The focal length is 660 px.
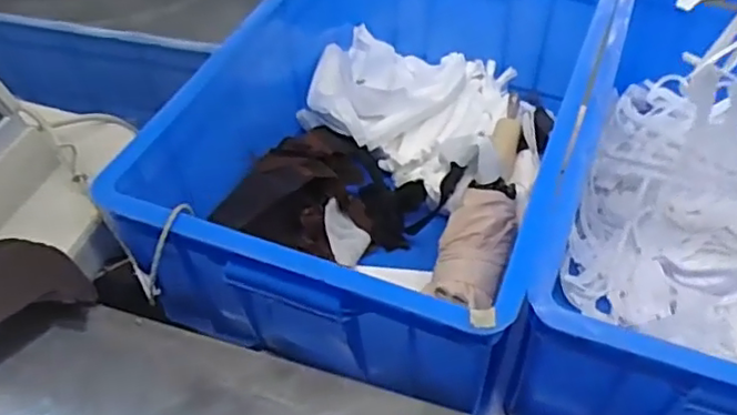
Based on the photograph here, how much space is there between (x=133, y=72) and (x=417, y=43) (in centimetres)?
68.7

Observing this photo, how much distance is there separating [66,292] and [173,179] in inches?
9.52

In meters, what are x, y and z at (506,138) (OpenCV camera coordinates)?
(0.161, -0.081, 0.756)

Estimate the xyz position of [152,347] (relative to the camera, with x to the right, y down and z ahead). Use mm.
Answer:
(-121, 79, 385)

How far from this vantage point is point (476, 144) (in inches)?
28.12

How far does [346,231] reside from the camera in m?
0.742

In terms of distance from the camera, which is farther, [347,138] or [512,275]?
[347,138]

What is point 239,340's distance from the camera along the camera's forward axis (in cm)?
65.9

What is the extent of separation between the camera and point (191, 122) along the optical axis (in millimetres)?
638

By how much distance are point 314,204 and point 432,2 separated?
33.0 cm

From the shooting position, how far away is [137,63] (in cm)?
135.3

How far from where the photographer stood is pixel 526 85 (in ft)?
2.945

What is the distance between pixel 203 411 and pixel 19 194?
34.5cm

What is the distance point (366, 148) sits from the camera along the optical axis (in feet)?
2.525

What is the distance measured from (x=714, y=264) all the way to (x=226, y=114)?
1.776 ft

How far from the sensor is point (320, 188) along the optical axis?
0.750m

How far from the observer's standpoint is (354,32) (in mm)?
927

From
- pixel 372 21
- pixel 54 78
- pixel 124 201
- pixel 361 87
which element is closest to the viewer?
pixel 124 201

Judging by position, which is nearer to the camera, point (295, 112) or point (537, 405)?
point (537, 405)

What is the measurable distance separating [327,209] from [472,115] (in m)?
0.219

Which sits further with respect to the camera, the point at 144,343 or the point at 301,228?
the point at 301,228

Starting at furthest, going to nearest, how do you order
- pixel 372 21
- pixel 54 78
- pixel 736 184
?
pixel 54 78 > pixel 372 21 > pixel 736 184

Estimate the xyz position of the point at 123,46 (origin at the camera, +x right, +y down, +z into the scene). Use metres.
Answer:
(-0.474, -0.316, 1.325)
